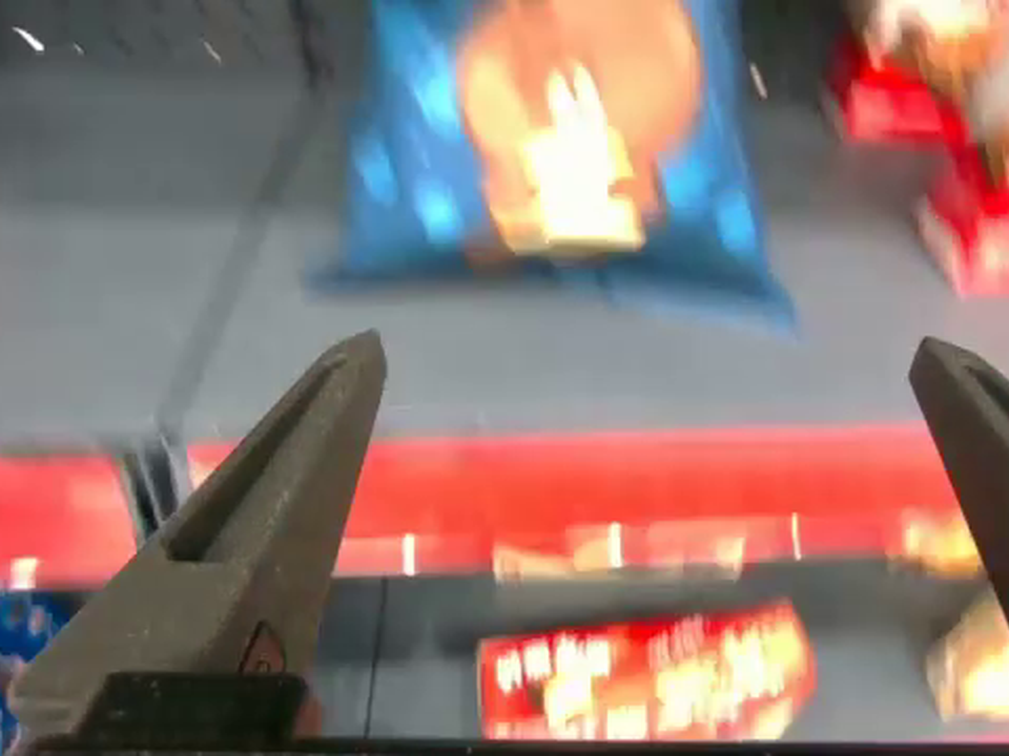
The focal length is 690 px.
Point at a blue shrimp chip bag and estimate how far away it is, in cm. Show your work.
Location: (549, 158)
Edges: (355, 127), (747, 160)
Span in pixels = √((747 - 355)² + (160 - 127)²) = 393 px
Actual span ≈ 15.1 cm
Depth = focal length · actual span / span in pixels = 690 · 15.1 / 393 = 26.5 cm
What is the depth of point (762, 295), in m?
0.301
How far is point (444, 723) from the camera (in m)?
0.566
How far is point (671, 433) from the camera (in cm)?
25.3
